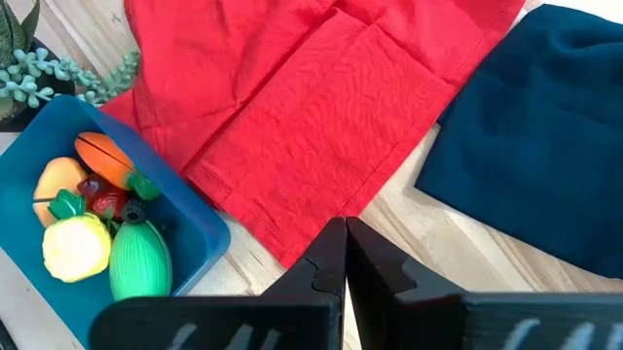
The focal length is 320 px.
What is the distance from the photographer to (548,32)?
0.843 ft

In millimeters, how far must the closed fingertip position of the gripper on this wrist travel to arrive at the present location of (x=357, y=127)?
195

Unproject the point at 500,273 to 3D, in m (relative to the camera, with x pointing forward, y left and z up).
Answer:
(0.267, -0.156, -0.084)

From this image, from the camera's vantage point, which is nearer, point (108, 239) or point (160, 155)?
point (108, 239)

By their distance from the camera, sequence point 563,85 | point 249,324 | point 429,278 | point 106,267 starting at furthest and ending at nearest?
point 106,267 > point 563,85 > point 429,278 > point 249,324

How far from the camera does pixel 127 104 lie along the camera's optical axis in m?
0.32

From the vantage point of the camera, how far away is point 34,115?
288 mm

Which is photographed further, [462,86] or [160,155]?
[160,155]

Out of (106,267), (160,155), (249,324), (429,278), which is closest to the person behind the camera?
(249,324)

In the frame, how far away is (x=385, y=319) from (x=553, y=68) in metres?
0.29

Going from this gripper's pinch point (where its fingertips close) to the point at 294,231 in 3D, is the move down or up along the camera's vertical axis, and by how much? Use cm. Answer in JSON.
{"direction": "down", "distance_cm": 3.3}

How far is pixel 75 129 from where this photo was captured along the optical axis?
0.934 feet

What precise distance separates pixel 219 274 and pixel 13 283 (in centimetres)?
21.7

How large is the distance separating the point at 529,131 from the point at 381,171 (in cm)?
12.9

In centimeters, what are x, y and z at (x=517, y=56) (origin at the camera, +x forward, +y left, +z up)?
(26.5, -16.9, 10.0)

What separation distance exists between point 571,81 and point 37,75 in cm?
45.1

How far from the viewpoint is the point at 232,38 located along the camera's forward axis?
0.31m

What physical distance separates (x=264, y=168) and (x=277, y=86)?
0.08 meters

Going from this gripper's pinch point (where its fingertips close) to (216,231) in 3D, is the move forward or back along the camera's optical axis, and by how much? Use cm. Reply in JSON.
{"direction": "forward", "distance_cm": 15.0}

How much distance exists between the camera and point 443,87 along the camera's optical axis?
0.940ft

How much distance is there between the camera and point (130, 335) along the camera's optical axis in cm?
3.6

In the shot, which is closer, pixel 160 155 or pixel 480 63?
pixel 480 63

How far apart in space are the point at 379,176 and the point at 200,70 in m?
0.20

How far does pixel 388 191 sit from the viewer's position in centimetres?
28.5

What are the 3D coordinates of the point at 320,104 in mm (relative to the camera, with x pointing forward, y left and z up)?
(296, -3, 66)

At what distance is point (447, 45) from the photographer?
28.9 cm

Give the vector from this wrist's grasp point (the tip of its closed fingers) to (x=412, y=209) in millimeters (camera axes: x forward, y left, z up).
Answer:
(172, -73, -12)
